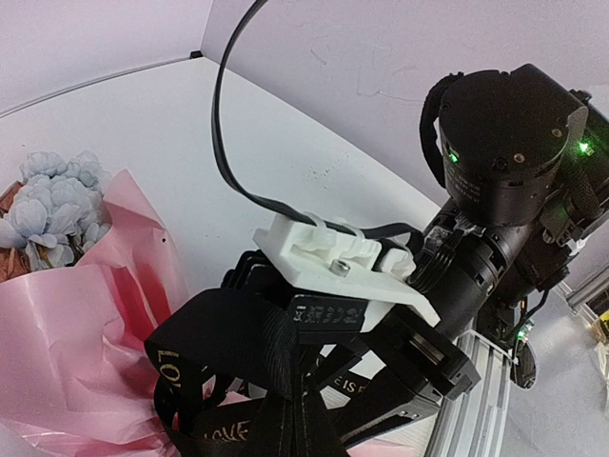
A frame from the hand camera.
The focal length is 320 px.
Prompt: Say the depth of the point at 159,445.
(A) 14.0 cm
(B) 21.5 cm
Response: (A) 14.0 cm

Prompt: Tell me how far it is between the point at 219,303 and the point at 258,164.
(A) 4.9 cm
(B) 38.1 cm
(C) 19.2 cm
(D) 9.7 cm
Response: (B) 38.1 cm

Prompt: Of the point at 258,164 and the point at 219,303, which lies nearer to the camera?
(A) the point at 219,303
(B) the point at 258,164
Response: (A) the point at 219,303

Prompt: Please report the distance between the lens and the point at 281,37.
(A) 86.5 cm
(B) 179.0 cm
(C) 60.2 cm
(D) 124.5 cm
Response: (C) 60.2 cm

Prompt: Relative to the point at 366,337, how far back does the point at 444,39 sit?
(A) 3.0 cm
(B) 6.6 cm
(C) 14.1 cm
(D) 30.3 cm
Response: (D) 30.3 cm

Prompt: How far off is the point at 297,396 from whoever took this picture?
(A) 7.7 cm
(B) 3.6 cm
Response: (A) 7.7 cm

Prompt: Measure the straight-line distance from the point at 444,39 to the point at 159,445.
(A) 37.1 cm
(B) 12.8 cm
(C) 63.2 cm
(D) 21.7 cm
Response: (C) 63.2 cm

